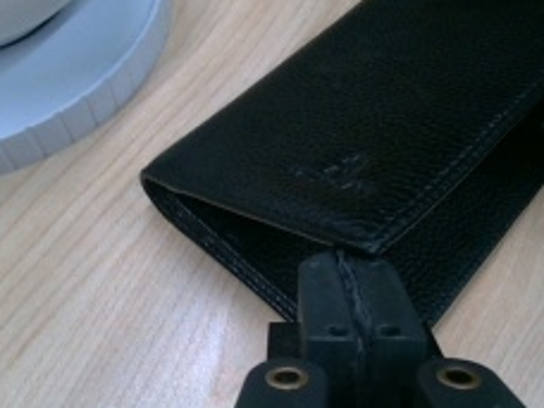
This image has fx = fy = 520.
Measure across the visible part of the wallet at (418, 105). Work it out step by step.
Actual size ≈ 9.1 cm
Endpoints: (328, 29), (529, 199)
Size in the image = sqrt((529 - 328)^2 + (199 - 29)^2) = 263 px
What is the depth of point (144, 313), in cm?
15.5
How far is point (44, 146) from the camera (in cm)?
17.0
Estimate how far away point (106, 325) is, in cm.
15.3
